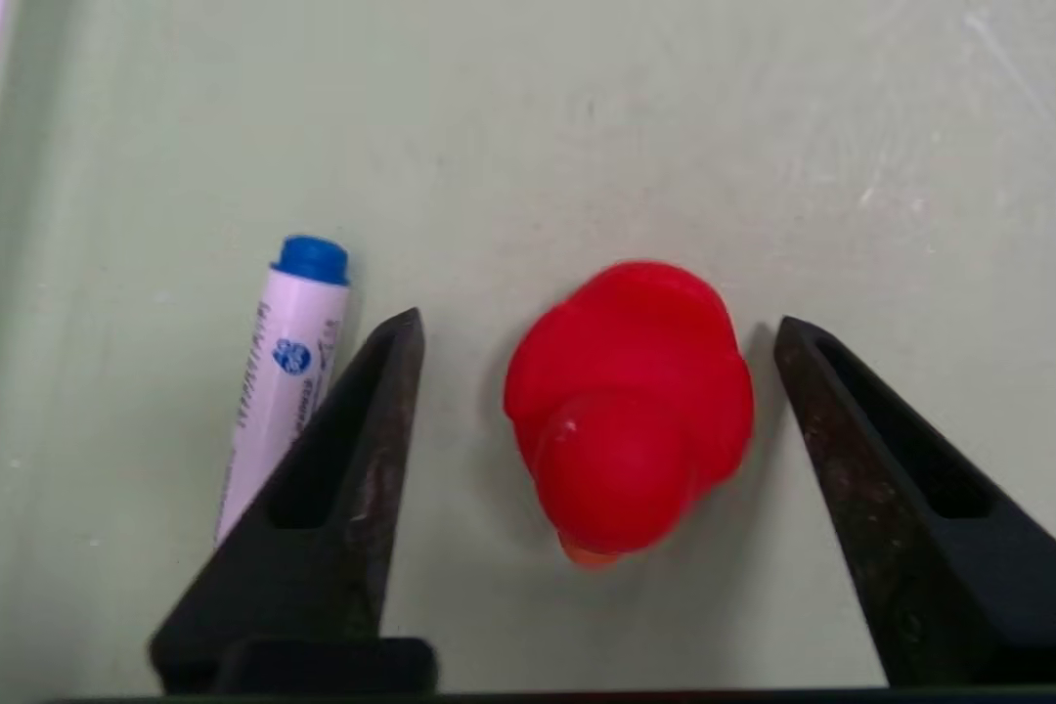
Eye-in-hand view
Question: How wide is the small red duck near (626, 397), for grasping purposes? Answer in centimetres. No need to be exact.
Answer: About 4 centimetres.

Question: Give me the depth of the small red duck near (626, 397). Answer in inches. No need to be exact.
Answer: About 4 inches.

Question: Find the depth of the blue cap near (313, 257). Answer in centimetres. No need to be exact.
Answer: About 12 centimetres.

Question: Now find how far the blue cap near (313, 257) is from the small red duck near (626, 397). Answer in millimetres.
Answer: About 67 millimetres.

